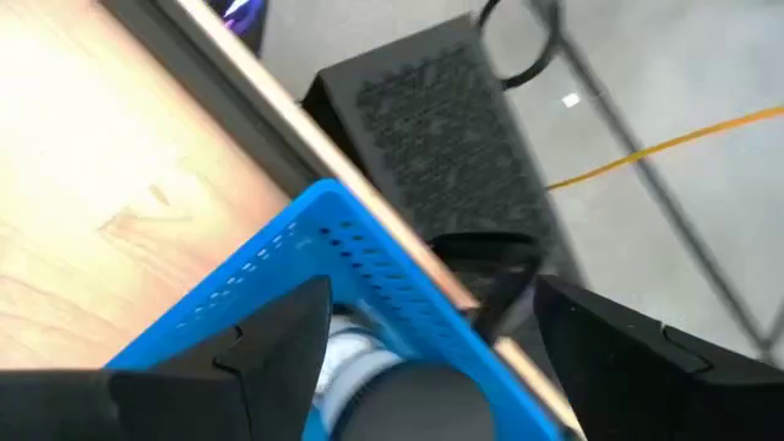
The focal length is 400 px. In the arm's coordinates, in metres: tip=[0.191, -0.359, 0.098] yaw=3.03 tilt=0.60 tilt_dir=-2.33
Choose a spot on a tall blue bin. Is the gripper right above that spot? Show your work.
Tall blue bin: at (325, 238)
Spot straight below the gripper: (348, 280)
Gap right in the picture ≈ -0.012 m
Gap up in the picture ≈ 0.019 m
Picture right, in the arm's axes = (cos(yaw), sin(yaw)) = (cos(3.03), sin(3.03)) = (-0.994, 0.111)
Picture up, in the arm's axes = (-sin(yaw), cos(yaw)) = (-0.111, -0.994)
Move = gap right × picture right + gap up × picture up = -0.012 × (-0.994, 0.111) + 0.019 × (-0.111, -0.994) = (0.010, -0.020) m
Target = tip + move = (0.191, -0.359) + (0.010, -0.020) = (0.201, -0.379) m
Length of the move = √(0.010² + (-0.020)²) = 0.022 m
Lined up (within 0.02 m)? 0.022 ≥ 0.02, so no
